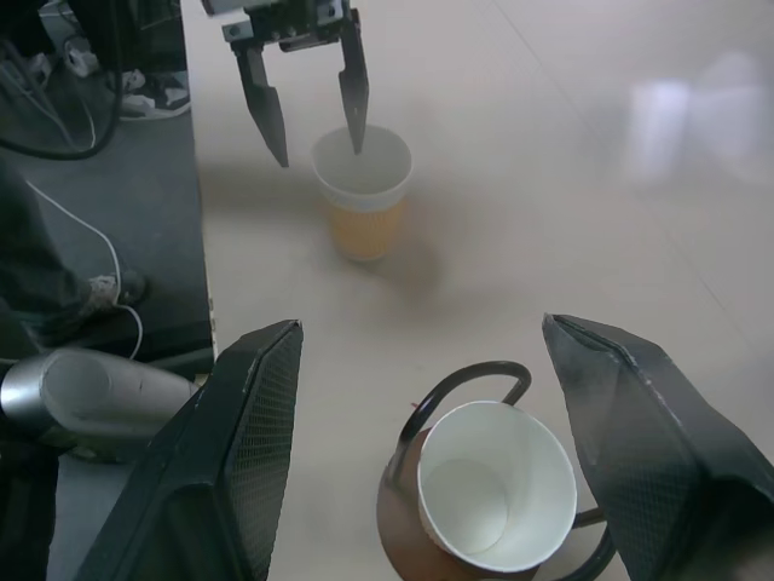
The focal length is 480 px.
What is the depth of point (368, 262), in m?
0.381
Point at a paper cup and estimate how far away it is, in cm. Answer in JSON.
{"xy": [375, 214], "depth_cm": 33.5}
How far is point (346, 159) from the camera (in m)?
0.340
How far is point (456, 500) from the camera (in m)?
0.280
